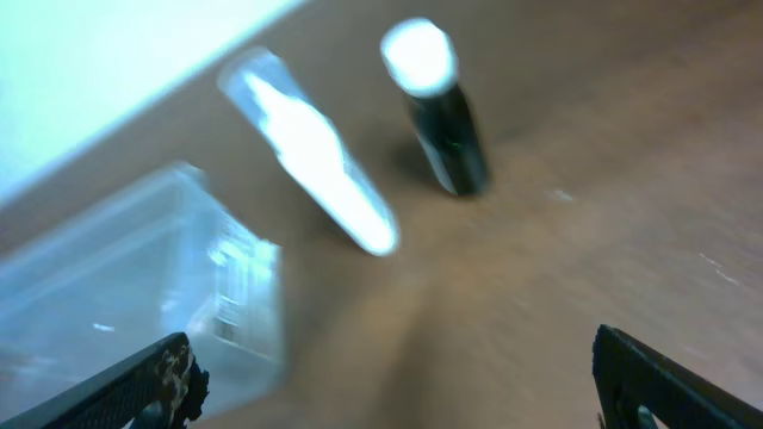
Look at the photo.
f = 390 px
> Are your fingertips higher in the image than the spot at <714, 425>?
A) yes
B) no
A)
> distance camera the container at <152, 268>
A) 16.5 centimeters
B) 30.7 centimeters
B)
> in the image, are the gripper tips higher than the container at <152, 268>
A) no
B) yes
A)
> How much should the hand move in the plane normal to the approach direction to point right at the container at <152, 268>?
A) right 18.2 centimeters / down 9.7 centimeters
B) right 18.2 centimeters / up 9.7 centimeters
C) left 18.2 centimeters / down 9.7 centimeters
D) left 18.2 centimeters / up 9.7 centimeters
C)
